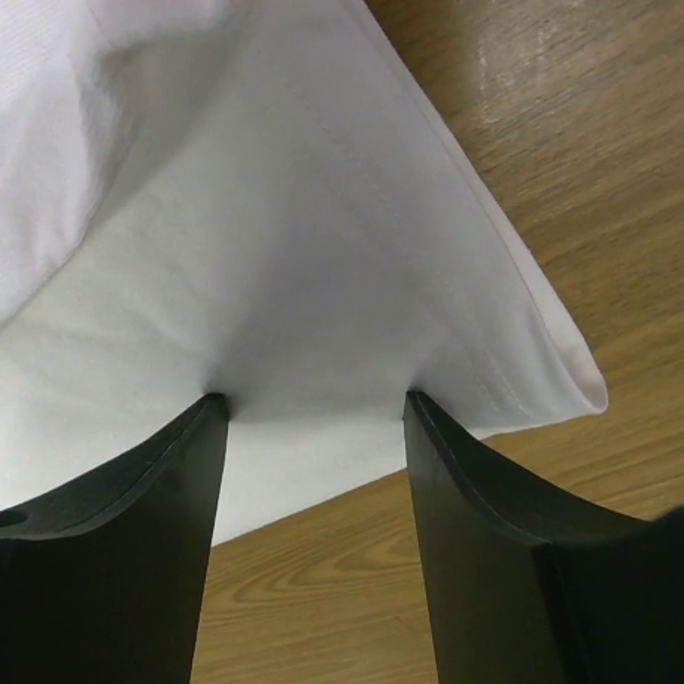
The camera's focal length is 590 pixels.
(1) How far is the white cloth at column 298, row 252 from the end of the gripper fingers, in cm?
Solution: 4.6 cm
